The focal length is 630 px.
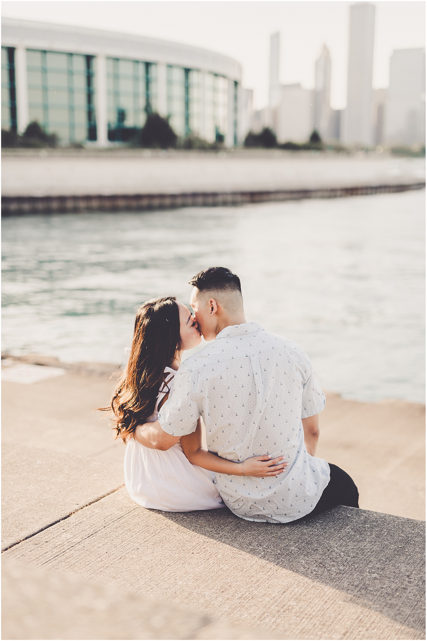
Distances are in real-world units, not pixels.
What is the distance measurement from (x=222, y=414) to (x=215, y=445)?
0.22m

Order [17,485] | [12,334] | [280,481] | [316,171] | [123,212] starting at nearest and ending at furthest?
[280,481], [17,485], [12,334], [123,212], [316,171]

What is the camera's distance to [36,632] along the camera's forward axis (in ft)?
6.74

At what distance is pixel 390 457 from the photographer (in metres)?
5.66

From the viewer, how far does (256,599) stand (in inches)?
93.0

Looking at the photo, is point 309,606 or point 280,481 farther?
point 280,481

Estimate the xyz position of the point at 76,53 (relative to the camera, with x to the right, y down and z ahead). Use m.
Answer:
(-11.94, -23.26, 54.62)

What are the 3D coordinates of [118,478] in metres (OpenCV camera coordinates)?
(-0.54, 0.90, 3.56)

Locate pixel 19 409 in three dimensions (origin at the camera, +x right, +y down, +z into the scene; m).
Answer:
(-1.77, 0.81, 5.69)

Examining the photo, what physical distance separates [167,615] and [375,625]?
2.42 feet

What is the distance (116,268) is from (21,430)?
19990 mm

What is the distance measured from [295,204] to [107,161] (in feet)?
61.4

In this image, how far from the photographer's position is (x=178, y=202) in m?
50.4

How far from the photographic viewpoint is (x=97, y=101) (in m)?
55.5

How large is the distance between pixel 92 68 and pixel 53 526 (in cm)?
5883

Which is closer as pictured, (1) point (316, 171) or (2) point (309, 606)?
(2) point (309, 606)

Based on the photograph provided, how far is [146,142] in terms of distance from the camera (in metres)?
53.0

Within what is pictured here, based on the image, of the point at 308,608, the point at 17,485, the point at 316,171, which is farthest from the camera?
the point at 316,171

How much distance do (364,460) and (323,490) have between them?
8.75 feet

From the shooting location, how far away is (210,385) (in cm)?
262

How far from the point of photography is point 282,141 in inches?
2549

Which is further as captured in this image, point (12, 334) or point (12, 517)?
point (12, 334)

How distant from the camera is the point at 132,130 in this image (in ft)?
192
